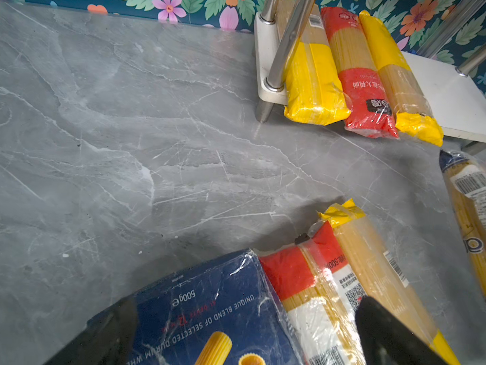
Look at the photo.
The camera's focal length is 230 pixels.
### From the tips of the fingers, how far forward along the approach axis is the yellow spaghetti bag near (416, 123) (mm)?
261 mm

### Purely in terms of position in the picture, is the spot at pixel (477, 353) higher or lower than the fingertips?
lower

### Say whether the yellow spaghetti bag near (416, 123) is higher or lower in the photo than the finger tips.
higher

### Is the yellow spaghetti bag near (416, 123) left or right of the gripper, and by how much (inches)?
right 9.4 in

